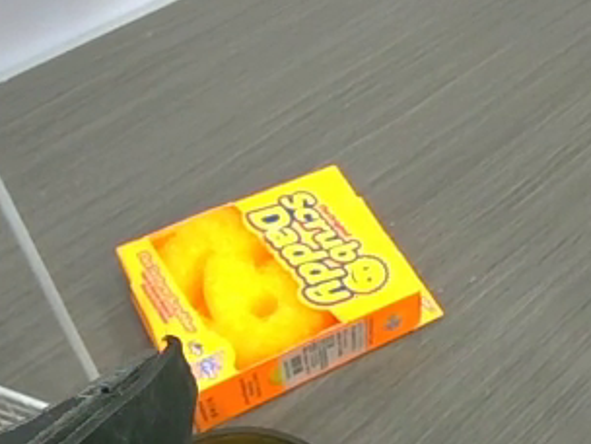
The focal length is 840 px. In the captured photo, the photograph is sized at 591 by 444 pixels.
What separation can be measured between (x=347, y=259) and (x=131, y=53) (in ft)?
0.874

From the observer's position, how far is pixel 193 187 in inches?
21.96

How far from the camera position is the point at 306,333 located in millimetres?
440

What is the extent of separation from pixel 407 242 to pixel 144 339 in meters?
0.164

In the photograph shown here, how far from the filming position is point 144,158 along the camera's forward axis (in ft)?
1.889

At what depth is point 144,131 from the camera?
1.939ft

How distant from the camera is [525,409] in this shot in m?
0.446

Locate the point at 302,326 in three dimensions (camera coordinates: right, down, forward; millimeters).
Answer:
(5, 54, 443)

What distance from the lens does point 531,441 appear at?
1.422 feet

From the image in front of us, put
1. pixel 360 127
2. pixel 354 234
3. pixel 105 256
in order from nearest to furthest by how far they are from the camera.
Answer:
pixel 354 234
pixel 105 256
pixel 360 127

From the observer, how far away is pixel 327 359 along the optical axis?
457 mm

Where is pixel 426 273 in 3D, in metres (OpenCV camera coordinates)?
(0.081, 0.031, 0.506)

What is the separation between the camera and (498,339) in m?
0.474

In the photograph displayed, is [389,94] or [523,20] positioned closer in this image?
[389,94]

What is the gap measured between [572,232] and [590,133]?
9.4 cm

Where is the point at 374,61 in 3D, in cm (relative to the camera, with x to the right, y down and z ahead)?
(6.0, -11.8, 62.7)

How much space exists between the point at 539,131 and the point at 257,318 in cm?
25.6

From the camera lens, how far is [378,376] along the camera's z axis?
0.465 metres

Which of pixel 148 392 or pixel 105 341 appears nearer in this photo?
pixel 148 392

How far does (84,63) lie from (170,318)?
0.260m

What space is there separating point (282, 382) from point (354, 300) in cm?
5.8

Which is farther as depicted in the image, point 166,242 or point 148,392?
point 166,242

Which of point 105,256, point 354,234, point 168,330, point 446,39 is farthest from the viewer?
point 446,39
